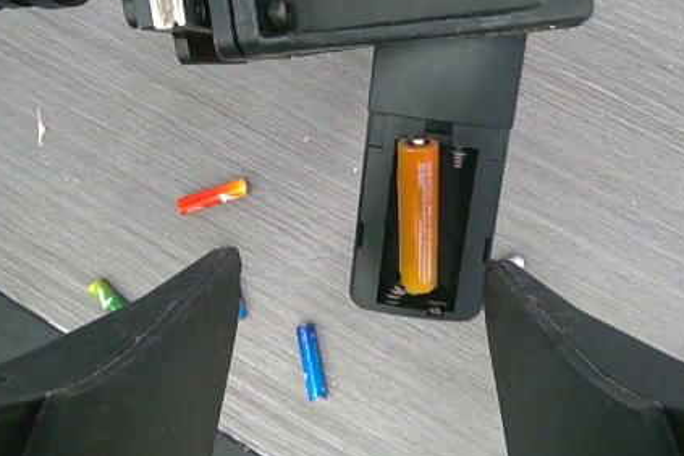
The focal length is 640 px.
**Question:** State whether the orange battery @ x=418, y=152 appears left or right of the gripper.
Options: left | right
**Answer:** right

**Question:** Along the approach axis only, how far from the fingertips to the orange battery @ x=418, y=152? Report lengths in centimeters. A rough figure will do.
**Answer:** 3 centimeters.

